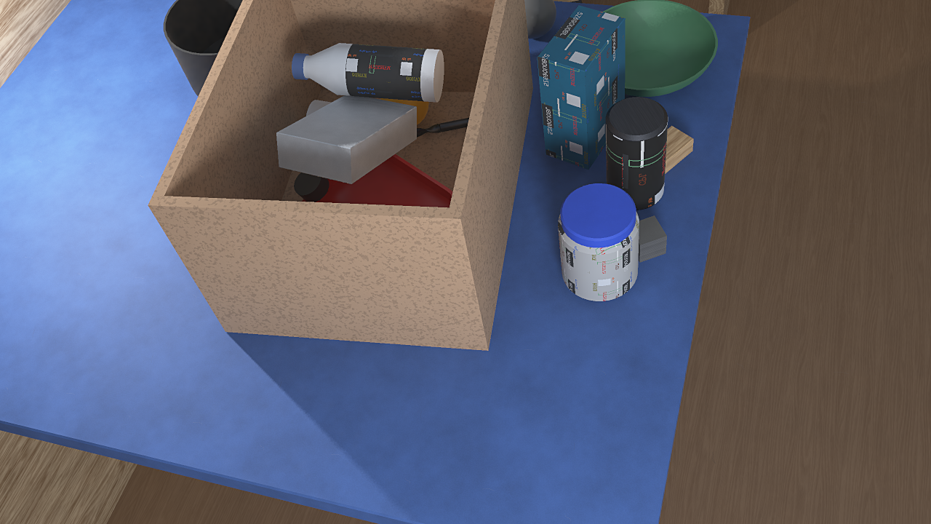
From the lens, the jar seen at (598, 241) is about 0.93m away.
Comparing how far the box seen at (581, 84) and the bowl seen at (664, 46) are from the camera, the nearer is the box.
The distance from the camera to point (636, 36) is 1.25m.
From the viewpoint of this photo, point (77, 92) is 1.35m away.
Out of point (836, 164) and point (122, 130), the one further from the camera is point (836, 164).
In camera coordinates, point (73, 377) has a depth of 1.05m.
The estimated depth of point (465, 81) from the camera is 1.22m.
